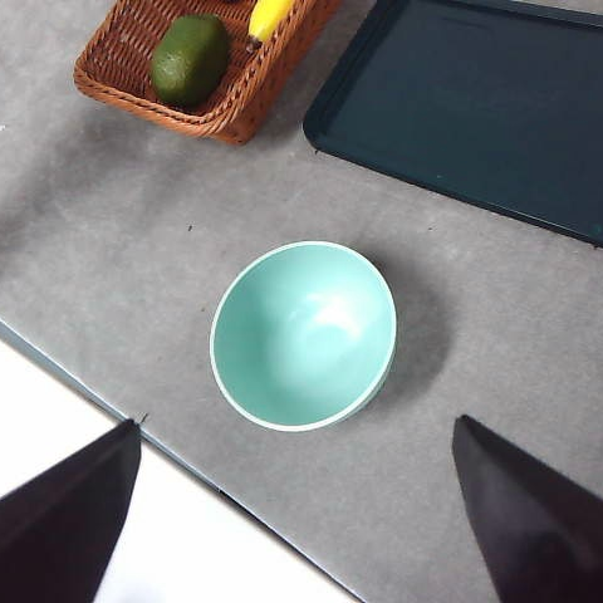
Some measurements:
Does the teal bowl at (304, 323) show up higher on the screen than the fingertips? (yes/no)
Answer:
Yes.
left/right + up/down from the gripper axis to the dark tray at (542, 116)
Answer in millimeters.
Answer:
To line the gripper up with the dark tray at (542, 116) in its own frame, it should move 169 mm right and 48 mm up.
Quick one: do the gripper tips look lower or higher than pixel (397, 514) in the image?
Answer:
In the image, the gripper tips appear higher than pixel (397, 514).
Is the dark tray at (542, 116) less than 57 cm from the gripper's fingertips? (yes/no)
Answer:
Yes
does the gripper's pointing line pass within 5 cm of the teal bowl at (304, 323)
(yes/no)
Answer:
No
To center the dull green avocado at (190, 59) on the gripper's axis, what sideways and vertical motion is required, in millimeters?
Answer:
The gripper should go 87 mm left and 87 mm up.
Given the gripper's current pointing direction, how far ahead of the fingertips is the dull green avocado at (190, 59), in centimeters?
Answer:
Roughly 40 cm ahead of the tips.
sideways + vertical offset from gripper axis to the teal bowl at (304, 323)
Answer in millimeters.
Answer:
The sideways and vertical offset from the gripper's axis to the teal bowl at (304, 323) is 5 mm right and 87 mm down.
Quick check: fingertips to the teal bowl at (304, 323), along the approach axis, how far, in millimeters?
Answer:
About 261 mm along the axis.
